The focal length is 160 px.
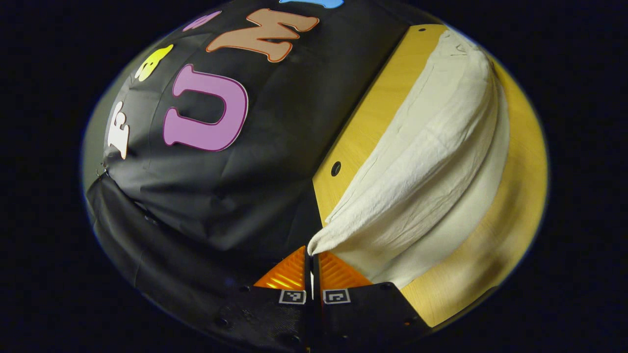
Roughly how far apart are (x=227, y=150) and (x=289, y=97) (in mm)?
264

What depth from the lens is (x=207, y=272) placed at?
41.2 centimetres

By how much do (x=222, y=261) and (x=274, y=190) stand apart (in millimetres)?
423

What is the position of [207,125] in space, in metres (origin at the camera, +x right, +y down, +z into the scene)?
(-0.318, -0.187, 0.369)

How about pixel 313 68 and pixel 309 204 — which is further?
pixel 309 204

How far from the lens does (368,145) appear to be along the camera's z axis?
0.386 m

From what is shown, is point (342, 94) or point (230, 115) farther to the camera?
point (342, 94)

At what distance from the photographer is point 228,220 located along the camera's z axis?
543 millimetres

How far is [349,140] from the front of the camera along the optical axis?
0.490 meters

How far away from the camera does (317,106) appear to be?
443 millimetres

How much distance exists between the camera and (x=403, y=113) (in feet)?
0.935

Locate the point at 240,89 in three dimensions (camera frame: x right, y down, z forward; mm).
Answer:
(-202, -284, 332)

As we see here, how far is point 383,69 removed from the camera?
39.7cm

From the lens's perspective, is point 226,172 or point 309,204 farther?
point 309,204

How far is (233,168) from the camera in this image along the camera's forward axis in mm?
473

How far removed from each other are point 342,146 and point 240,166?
35.4 centimetres

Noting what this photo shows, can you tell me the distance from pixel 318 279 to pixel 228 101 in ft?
1.582
